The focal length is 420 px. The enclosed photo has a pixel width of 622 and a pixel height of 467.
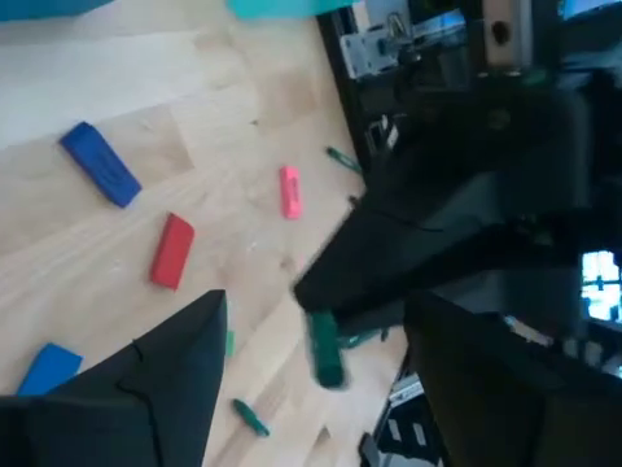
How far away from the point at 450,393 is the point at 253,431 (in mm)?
278

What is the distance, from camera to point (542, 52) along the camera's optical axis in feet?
0.405

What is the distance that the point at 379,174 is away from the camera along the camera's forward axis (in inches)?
5.42

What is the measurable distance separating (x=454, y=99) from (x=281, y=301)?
0.919 ft

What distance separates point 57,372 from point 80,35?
0.622 ft

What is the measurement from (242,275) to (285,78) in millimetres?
213

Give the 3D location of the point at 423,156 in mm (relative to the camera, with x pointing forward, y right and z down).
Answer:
(135, 35, -24)

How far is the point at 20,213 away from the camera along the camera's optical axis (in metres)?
0.197

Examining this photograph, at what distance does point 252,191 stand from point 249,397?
16.9 cm

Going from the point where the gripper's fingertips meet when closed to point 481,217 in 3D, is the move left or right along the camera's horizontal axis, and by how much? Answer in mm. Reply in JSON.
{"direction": "right", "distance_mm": 44}

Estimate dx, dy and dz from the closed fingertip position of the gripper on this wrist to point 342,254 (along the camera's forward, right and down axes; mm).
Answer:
(11, 7, -14)

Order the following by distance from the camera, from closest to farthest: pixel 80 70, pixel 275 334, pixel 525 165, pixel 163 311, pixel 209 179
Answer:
pixel 525 165 → pixel 80 70 → pixel 163 311 → pixel 209 179 → pixel 275 334

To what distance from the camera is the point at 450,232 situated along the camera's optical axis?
0.117 meters

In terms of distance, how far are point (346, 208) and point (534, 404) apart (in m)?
0.450

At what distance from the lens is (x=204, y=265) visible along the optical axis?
11.85 inches

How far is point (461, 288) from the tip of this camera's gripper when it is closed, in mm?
45

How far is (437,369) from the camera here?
9.1 cm

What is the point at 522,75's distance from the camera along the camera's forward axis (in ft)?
0.395

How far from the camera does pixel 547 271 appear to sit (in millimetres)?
125

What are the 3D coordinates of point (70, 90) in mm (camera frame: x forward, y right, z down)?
(227, -136, -81)

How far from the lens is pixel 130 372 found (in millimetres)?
61

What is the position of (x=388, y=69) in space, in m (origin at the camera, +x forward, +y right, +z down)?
(0.531, 0.095, -0.204)

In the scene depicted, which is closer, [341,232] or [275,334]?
[341,232]

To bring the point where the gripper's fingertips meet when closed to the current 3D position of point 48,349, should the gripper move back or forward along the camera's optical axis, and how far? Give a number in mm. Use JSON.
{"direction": "forward", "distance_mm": 87}

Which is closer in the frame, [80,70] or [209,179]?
[80,70]

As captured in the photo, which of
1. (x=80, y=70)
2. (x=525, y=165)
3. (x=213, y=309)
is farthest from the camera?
(x=80, y=70)

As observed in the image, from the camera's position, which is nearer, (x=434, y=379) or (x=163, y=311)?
(x=434, y=379)
